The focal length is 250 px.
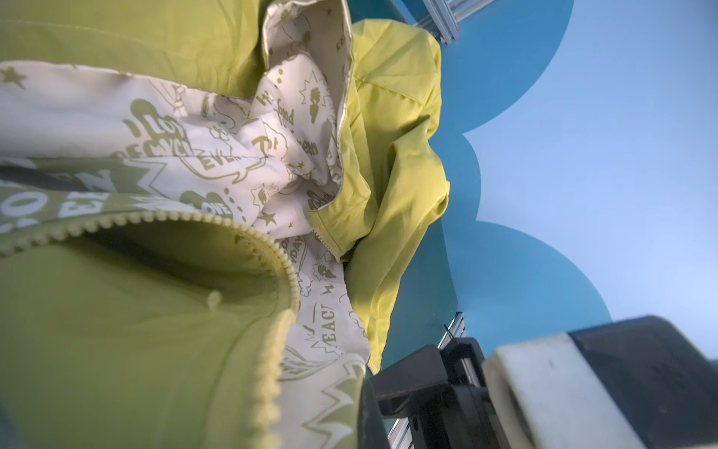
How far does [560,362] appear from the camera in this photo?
6.6 centimetres

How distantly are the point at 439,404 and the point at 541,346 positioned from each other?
0.084m

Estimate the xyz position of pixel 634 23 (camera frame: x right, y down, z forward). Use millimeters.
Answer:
(498, -339, 499)

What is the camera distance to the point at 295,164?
21.0 cm

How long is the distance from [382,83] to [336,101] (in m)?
0.105

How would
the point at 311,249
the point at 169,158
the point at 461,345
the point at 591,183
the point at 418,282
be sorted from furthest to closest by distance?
the point at 591,183 > the point at 418,282 > the point at 311,249 > the point at 461,345 > the point at 169,158

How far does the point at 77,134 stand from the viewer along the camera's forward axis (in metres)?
0.097

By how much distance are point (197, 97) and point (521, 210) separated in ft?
2.256

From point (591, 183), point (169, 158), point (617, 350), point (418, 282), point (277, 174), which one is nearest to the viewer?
point (617, 350)

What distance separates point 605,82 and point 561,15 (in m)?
0.152

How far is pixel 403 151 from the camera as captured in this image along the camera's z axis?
274 mm

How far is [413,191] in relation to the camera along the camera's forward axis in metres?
0.270

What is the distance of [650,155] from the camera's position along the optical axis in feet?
1.667

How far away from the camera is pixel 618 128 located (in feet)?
1.725

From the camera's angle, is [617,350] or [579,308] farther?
[579,308]

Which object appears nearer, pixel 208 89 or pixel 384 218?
pixel 208 89

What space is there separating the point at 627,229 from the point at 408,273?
47.8cm

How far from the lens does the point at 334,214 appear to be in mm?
214

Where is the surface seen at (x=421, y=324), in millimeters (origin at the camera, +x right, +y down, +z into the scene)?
(121, 184, 482)

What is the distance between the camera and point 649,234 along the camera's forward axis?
521 millimetres

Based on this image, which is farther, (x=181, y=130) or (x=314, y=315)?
(x=314, y=315)

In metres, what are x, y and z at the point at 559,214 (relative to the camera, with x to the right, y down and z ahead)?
(0.461, -0.019, 0.593)

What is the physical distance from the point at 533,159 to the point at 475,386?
0.619 metres
